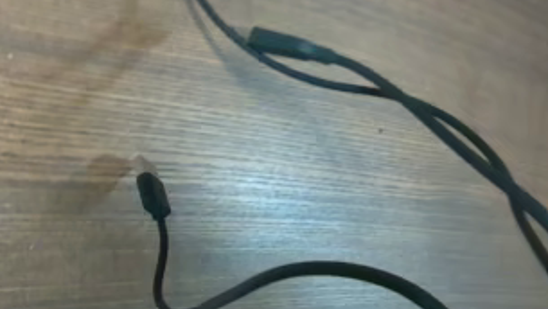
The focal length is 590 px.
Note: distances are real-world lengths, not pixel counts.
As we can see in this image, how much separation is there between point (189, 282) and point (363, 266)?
0.126 m

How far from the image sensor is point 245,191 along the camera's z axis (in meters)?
0.306

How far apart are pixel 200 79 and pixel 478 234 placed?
26.3 centimetres

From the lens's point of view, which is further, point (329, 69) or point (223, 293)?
point (329, 69)

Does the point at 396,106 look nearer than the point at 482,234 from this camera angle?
Yes

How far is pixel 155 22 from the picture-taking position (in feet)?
0.897

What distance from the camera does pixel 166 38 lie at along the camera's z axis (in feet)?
0.908

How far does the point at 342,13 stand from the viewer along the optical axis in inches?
13.98

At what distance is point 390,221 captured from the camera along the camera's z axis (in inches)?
15.04

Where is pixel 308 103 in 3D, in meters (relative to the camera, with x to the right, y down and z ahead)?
(0.018, -0.028, 0.336)

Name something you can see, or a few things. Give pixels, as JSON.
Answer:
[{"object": "cables", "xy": [347, 272]}]

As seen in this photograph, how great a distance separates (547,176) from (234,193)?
0.322 meters

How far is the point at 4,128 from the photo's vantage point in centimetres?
22.6

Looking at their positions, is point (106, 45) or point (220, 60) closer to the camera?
point (106, 45)

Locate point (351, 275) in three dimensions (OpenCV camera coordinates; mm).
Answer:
(46, 74, 357)

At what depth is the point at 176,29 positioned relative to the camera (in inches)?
11.05

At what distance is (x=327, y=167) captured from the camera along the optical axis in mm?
346
